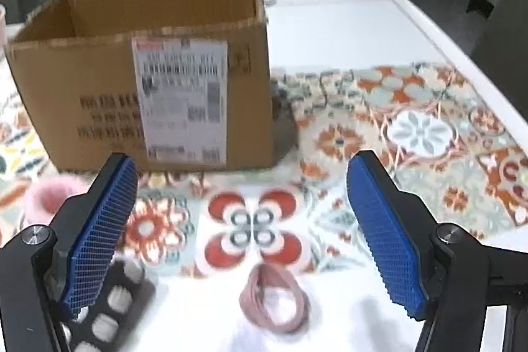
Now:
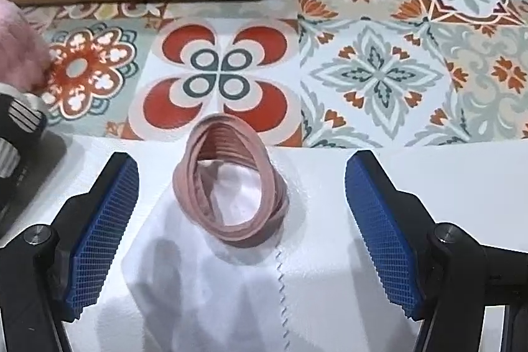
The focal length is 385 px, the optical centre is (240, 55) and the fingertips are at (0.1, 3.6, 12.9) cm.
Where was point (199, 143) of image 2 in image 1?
[255, 280]
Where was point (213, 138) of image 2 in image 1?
[261, 275]
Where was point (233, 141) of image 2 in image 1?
[273, 275]
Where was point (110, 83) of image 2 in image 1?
[176, 240]
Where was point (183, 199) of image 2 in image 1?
[248, 311]
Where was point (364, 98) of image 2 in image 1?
[351, 235]
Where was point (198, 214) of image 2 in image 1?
[258, 318]
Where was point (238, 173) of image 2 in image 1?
[277, 293]
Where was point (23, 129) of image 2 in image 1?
[133, 280]
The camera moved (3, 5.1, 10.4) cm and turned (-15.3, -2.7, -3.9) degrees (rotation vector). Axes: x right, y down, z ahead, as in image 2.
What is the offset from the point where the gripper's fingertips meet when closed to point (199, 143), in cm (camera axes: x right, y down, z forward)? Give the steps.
In image 1: (255, 280)
Lens distortion: significant, but it mostly cancels in the depth
Corrected for the turn = (255, 280) rotated by (15.3, 2.7, 3.9) degrees = (260, 160)
Disparity in x = 260 - 199 = 61 px
Pixels from centre = 260 - 240 = 20 px
Depth = (focal length * move right - pixels from centre * move ahead) / disparity = (385 * 3 - 20 * 10.4) / 61 = (1155 - 208) / 61 = 947 / 61 = 15.5 cm
Right of the camera = (x - centre x) * depth / focal length = (199 - 240) * 15.5 / 385 = -1.7 cm
Down from the camera = (y - centre y) * depth / focal length = (143 - 55) * 15.5 / 385 = 3.5 cm
From the fingertips = (right, down, depth) - fingertips = (-1.7, 3.5, 15.5) - (0.1, 3.6, 12.9) = (-1.8, -0.1, 2.6) cm
Between the fingers? no
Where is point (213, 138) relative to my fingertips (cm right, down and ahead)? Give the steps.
In image 1: (261, 275)
Lens distortion: significant, but it mostly cancels in the depth
Corrected for the turn = (261, 275) rotated by (15.3, 2.7, 3.9) degrees = (266, 156)
Disparity in x = 266 - 213 = 53 px
Pixels from centre = 266 - 240 = 26 px
Depth = (focal length * move right - pixels from centre * move ahead) / disparity = (385 * 3 - 26 * 10.4) / 53 = (1155 - 270.4) / 53 = 884.6 / 53 = 16.7 cm
Right of the camera = (x - centre x) * depth / focal length = (213 - 240) * 16.7 / 385 = -1.2 cm
Down from the camera = (y - centre y) * depth / focal length = (138 - 55) * 16.7 / 385 = 3.6 cm
From the fingertips = (right, down, depth) - fingertips = (-1.2, 3.6, 16.7) - (0.1, 3.6, 12.9) = (-1.3, 0.0, 3.8) cm
Between the fingers? no
